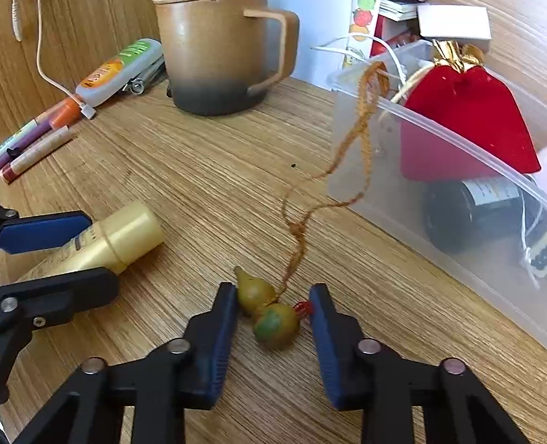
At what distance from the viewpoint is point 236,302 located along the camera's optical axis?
0.361 ft

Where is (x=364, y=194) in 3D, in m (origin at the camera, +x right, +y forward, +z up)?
(0.048, 0.146, 0.014)

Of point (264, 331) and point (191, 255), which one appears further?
point (191, 255)

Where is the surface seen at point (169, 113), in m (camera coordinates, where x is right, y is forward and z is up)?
(-0.092, 0.231, 0.096)

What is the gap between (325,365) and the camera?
0.080 meters

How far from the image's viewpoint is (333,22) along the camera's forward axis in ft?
0.689

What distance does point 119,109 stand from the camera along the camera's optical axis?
0.801 feet

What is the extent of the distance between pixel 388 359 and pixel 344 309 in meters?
0.056

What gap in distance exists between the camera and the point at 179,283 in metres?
0.133

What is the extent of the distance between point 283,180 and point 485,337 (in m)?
0.151

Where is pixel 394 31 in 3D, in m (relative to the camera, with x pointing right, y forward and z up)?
(0.114, 0.207, 0.177)

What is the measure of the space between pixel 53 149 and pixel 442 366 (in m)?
0.310

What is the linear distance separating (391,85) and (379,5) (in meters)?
0.117

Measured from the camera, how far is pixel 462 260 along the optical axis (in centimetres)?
12.2

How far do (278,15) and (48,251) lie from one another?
20.8cm

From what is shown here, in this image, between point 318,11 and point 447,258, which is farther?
point 318,11

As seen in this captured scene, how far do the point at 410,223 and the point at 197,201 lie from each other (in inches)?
4.70

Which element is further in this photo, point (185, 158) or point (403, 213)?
point (185, 158)

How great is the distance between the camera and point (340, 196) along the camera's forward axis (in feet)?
0.529

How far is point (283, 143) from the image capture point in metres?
0.201

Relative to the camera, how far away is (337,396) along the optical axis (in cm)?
6.4

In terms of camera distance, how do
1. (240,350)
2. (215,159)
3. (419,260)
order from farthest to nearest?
(215,159)
(419,260)
(240,350)

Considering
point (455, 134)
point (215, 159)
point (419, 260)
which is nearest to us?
point (455, 134)
